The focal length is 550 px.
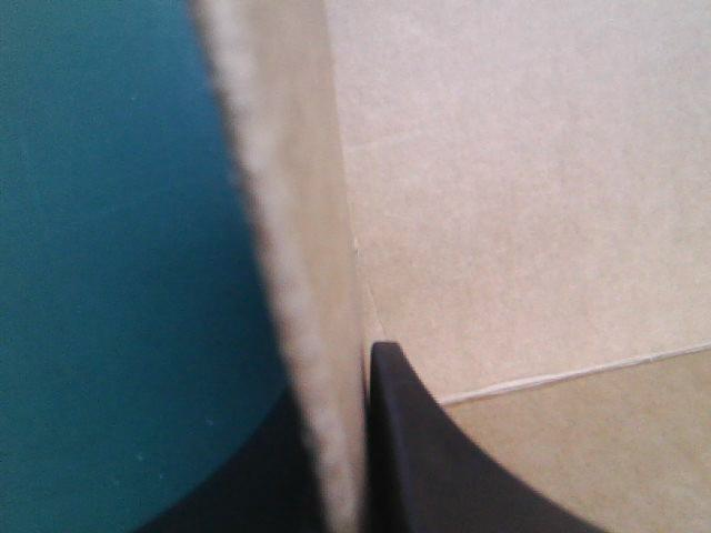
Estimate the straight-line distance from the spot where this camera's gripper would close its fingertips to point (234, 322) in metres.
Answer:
0.093

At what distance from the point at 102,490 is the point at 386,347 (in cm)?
15.8

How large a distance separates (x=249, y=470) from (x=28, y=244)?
161 mm

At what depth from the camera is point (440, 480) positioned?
6.9cm

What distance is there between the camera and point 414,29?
17.4cm

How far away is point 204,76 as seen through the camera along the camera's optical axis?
187 millimetres

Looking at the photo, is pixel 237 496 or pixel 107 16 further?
pixel 107 16

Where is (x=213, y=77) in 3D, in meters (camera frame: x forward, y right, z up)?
(0.188, -0.047, 0.055)

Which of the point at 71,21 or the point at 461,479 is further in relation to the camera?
the point at 71,21

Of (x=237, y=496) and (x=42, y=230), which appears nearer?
(x=237, y=496)

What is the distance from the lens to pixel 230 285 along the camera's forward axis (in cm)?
19.9

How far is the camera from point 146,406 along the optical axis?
8.10 inches

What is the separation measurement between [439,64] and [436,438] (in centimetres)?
12.7

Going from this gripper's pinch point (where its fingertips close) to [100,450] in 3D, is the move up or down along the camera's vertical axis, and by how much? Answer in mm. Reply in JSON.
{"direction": "down", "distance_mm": 48}

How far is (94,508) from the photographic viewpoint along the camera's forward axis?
21.1 centimetres

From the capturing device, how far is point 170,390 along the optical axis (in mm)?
205

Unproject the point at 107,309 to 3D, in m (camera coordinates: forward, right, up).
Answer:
(0.200, -0.088, -0.025)

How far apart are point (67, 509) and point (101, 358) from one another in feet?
0.205

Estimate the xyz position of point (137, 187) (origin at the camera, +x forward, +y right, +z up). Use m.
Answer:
(0.193, -0.075, 0.018)

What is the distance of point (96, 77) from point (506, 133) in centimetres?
13.7

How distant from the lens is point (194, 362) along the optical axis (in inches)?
8.01

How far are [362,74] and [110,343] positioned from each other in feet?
0.430

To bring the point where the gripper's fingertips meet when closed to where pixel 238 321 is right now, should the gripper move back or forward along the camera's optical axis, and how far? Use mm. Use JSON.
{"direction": "forward", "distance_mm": 81}

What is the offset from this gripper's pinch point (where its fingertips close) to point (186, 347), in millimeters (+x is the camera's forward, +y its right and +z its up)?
(82, -62, -8)

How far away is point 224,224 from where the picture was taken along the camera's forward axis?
0.642 feet
